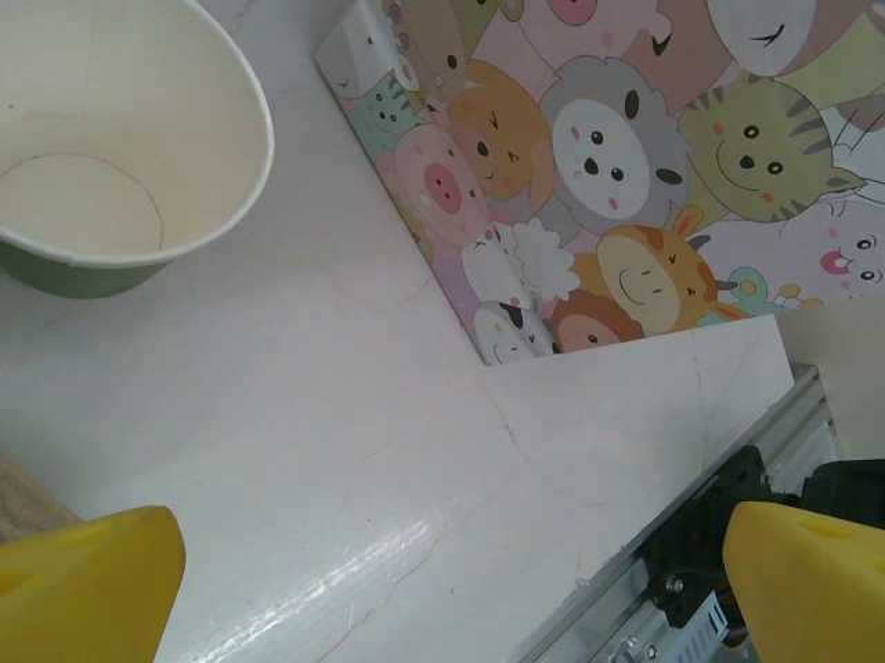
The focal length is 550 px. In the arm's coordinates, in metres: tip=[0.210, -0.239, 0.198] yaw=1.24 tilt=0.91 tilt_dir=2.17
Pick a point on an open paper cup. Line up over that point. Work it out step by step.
Open paper cup: at (111, 152)
Where the gripper would land: (197, 493)
Offset right in the picture ≈ -0.051 m
Offset up in the picture ≈ 0.139 m
Picture right, in the arm's axes = (cos(yaw), sin(yaw)) = (cos(1.24), sin(1.24)) = (0.325, 0.946)
Picture up, in the arm's axes = (-sin(yaw), cos(yaw)) = (-0.946, 0.325)
Move = offset right × picture right + offset up × picture up = -0.051 × (0.325, 0.946) + 0.139 × (-0.946, 0.325) = (-0.148, -0.003) m
Goal = tip + move = (0.210, -0.239) + (-0.148, -0.003) = (0.062, -0.242) m
Length of the move = √((-0.148)² + (-0.003)²) = 0.148 m
Lined up already (within 0.02 m)? 0.148 ≥ 0.02, so no
